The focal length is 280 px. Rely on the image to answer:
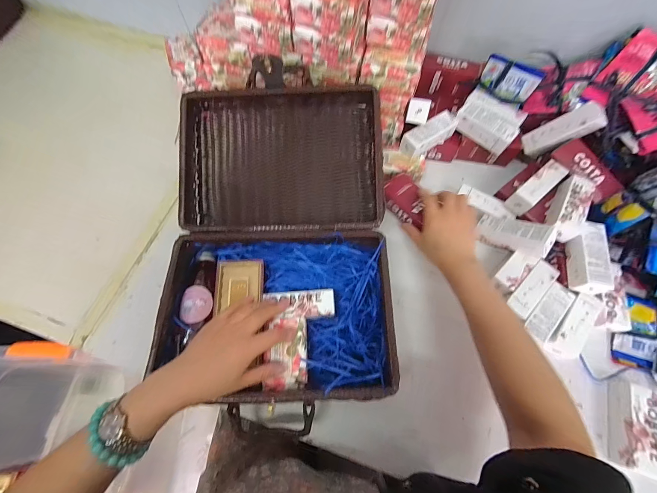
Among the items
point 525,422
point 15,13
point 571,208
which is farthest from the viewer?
point 15,13

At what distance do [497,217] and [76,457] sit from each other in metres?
0.62

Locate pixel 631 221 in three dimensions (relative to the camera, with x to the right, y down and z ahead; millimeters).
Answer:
(430, -35, 395)

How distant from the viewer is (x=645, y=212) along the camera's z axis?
1.258 feet

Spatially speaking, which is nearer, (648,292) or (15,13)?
(648,292)

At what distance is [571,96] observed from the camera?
1.510 feet

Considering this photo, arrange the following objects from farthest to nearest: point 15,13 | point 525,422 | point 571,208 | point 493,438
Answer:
point 15,13 > point 571,208 > point 493,438 > point 525,422

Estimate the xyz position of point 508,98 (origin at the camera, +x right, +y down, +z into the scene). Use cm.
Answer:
(32.0, -26.3, 49.6)

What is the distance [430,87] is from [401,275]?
1.288 feet

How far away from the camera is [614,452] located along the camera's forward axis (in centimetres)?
36.3

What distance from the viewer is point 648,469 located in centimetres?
34.0

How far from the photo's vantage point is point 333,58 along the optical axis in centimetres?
43.0

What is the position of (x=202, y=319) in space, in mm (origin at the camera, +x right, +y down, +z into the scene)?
(-171, 99, 378)

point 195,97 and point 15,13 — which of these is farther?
point 15,13

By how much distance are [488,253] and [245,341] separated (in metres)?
0.41

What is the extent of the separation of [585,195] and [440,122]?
0.816 ft

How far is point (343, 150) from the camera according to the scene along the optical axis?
464mm

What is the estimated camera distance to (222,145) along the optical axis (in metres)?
0.46

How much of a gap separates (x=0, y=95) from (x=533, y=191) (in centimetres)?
119.0

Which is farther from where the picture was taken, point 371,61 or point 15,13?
point 15,13

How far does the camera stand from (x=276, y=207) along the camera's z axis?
1.500ft

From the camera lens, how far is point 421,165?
0.51 m

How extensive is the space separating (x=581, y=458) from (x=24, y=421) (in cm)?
131.9
